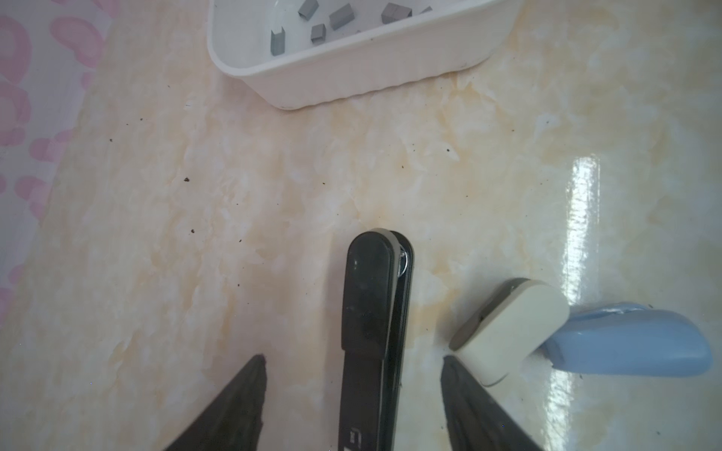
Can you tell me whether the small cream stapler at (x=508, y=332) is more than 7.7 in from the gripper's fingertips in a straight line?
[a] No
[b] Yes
a
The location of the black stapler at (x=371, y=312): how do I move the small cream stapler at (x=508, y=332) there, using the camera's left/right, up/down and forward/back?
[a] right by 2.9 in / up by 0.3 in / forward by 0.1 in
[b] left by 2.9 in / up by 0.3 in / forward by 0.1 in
b
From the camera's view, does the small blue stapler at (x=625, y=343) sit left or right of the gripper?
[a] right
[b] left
a
